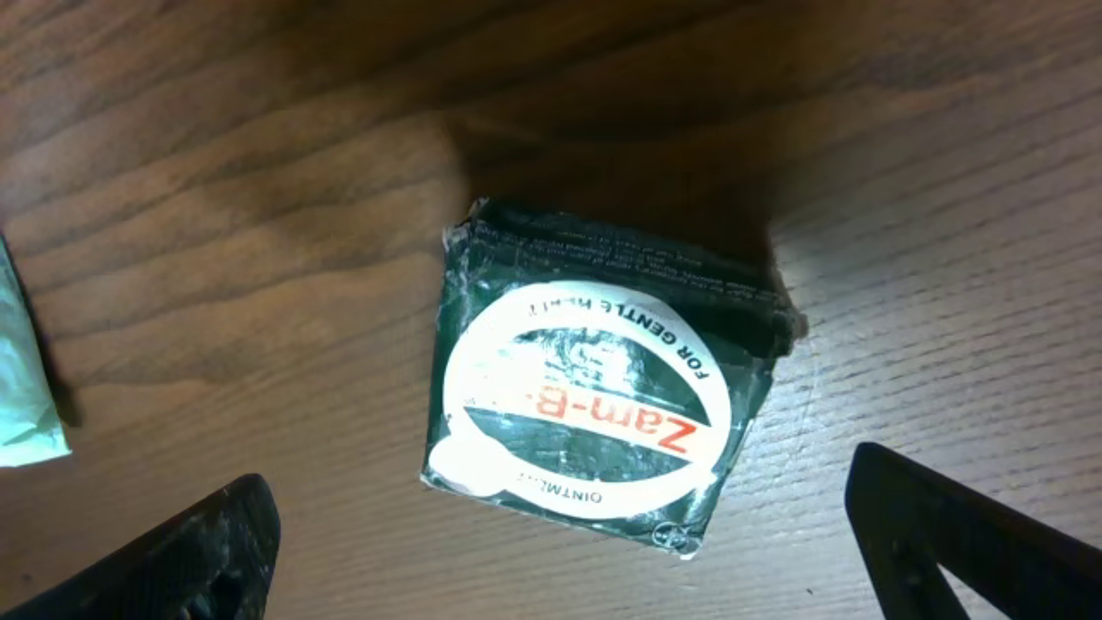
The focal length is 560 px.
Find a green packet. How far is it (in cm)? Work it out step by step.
Pixel: (613, 334)
Edges: (437, 335), (752, 417)
Apparent size = √((752 - 437)² + (417 - 335)²) = 325 px
Actual size ≈ 6.0 cm
Depth = focal length × actual size / apparent size = 560 × 6.0 / 325 = 10.3 cm
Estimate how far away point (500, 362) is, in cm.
10.5
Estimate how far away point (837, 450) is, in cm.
13.2
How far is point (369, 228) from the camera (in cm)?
12.6
